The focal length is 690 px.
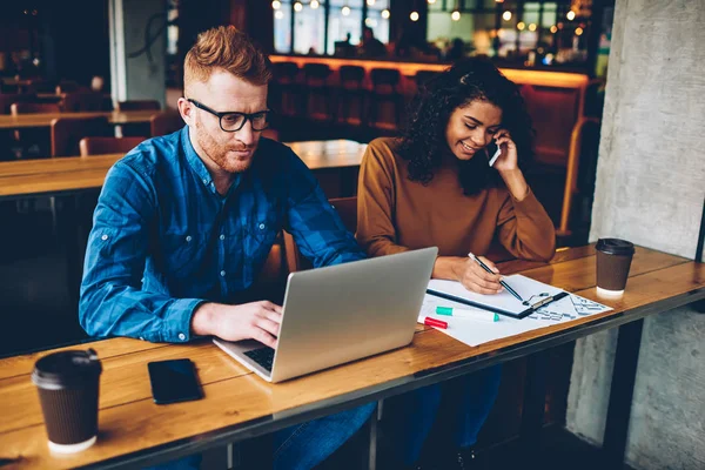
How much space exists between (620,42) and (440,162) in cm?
78

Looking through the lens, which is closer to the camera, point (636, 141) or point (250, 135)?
point (250, 135)

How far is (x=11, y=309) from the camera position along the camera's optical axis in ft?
12.0

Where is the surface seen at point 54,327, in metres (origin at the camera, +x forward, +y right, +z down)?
(3.41, -1.48, 0.46)

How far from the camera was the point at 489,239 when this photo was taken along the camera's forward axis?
229 centimetres

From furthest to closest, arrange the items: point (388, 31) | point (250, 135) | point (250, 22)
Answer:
1. point (388, 31)
2. point (250, 22)
3. point (250, 135)

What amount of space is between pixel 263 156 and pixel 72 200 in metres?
1.94

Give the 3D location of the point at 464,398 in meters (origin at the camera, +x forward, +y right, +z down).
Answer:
(1.96, 0.32, 0.47)

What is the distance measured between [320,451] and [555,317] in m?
0.63

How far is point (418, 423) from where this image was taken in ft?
6.20

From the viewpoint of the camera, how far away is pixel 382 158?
2201mm

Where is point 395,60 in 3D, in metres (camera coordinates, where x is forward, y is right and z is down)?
(10.21, 0.64, -2.60)

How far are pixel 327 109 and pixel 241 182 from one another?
33.4 ft

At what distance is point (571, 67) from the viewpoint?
310 inches

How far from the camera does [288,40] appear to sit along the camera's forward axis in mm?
14445

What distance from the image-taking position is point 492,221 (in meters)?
2.28

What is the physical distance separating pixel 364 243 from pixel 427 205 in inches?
10.5

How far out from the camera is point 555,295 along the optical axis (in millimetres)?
1785

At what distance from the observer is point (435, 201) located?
223 centimetres

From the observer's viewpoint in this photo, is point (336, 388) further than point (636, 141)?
No

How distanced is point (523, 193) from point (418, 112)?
43 centimetres

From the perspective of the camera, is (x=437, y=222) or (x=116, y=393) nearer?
(x=116, y=393)

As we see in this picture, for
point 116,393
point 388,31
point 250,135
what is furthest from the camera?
point 388,31
